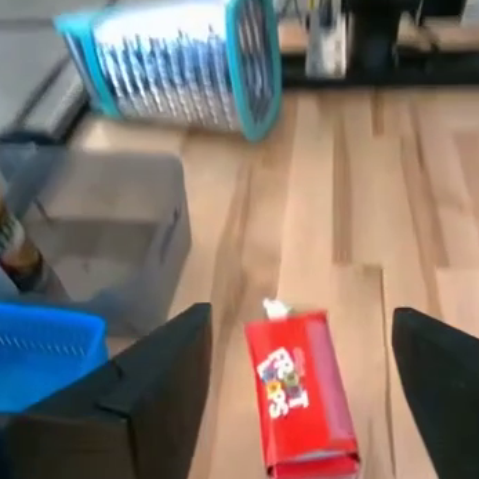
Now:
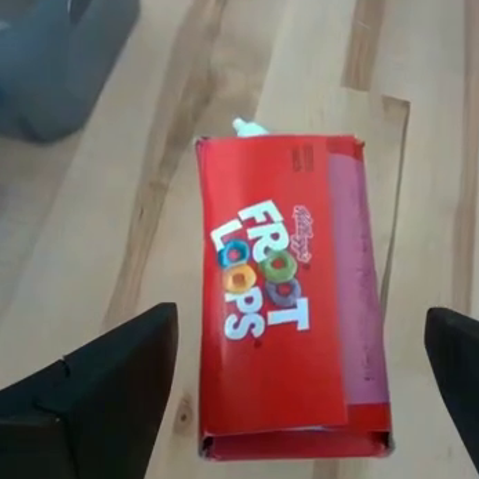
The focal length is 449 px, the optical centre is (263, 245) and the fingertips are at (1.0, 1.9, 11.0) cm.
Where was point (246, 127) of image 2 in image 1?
[271, 306]
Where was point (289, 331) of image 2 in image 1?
[300, 408]
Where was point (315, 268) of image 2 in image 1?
[308, 377]
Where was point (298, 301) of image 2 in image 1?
[302, 394]
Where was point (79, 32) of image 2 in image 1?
[164, 270]
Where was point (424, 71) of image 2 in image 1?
[388, 242]
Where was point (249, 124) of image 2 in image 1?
[273, 303]
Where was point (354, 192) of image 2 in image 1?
[323, 338]
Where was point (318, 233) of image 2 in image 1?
[307, 361]
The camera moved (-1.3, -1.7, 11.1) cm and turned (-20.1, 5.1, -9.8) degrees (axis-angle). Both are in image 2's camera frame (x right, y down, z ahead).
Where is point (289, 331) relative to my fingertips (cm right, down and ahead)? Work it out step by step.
In image 1: (300, 408)
Lens distortion: small
Without the rotation = (300, 408) rotated by (20.1, -5.1, 9.8) degrees = (245, 245)
Parallax in y = 245 - 331 = -86 px
Pixels from centre = 245 - 245 = 0 px
Depth = (focal length * move down - pixels from centre * move ahead) / parallax = (449 * (-1.7) - 0 * 11.1) / (-86) = (-763.3 - 0) / (-86) = -763.3 / (-86) = 8.9 cm
Right of the camera = (x - centre x) * depth / focal length = (289 - 263) * 8.9 / 449 = 0.5 cm
Down from the camera = (y - centre y) * depth / focal length = (331 - 245) * 8.9 / 449 = 1.7 cm
Offset = (right, down, depth) - fingertips = (0.5, 1.7, 8.9) - (1.0, 1.9, 11.0) = (-0.5, -0.2, -2.1) cm
Is that point where the fingertips would close? yes
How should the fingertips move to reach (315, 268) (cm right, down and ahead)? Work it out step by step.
In image 1: (308, 377)
Lens distortion: small
Without the rotation = (308, 377) rotated by (20.1, -5.1, 9.8) degrees = (258, 218)
Parallax in x = 258 - 315 = -57 px
Pixels from centre = 258 - 263 = -5 px
Depth = (focal length * move right - pixels from centre * move ahead) / parallax = (449 * (-1.3) - (-5) * 11.1) / (-57) = (-583.7 - (-55.5)) / (-57) = -528.2 / (-57) = 9.3 cm
Right of the camera = (x - centre x) * depth / focal length = (315 - 263) * 9.3 / 449 = 1.1 cm
Down from the camera = (y - centre y) * depth / focal length = (268 - 245) * 9.3 / 449 = 0.5 cm
Offset = (right, down, depth) - fingertips = (1.1, 0.5, 9.3) - (1.0, 1.9, 11.0) = (0.1, -1.4, -1.7) cm
Is that point where the fingertips would close? no
